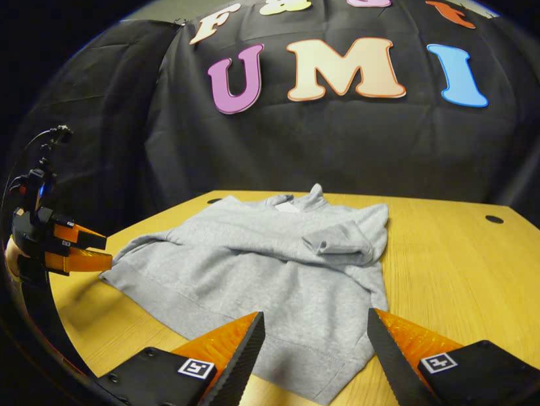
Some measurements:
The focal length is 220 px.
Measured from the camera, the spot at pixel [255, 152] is 759 millimeters away.
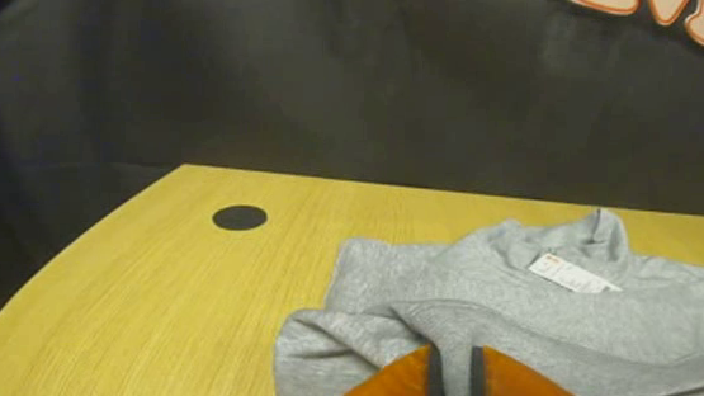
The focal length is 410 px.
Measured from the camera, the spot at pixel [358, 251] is 356 millimeters away.
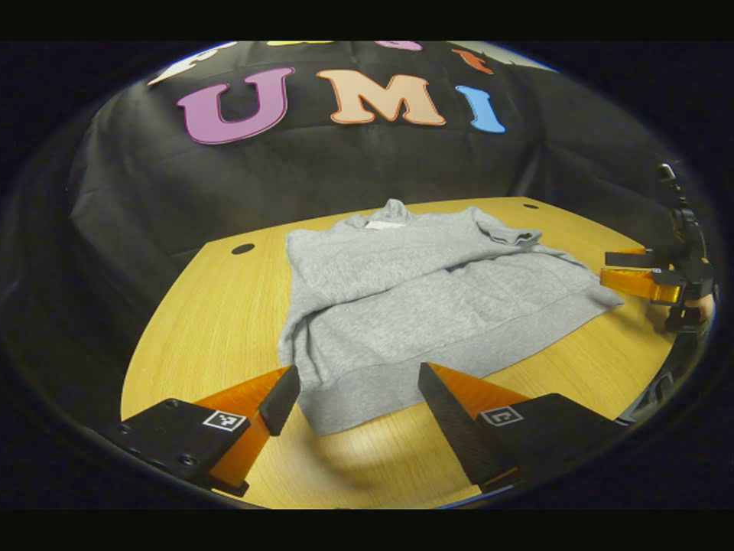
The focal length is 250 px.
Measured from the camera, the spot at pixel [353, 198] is 674 millimeters away.
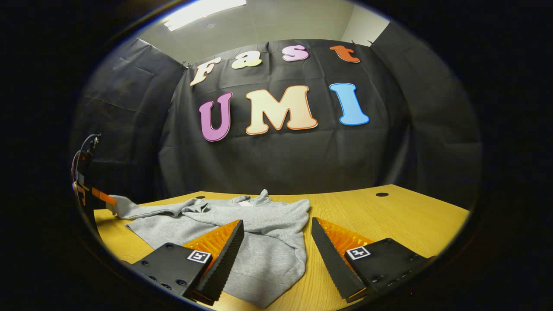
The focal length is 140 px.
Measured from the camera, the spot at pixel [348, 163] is 622 millimeters away.
